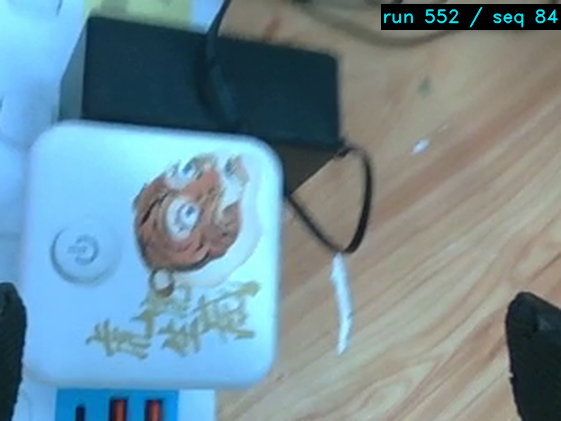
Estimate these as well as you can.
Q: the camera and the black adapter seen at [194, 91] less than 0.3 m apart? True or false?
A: True.
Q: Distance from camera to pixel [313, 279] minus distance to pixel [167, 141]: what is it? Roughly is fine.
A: About 0.11 m.
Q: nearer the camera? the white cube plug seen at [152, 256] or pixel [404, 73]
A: The white cube plug seen at [152, 256] sits closer.
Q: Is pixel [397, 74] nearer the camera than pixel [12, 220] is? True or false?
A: False.
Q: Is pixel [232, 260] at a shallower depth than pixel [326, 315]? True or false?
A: True.
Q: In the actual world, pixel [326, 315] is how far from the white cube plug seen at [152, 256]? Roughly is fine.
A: 0.12 m or so.
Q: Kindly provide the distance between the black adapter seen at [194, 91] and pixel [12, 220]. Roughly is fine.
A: Roughly 0.07 m in a straight line.
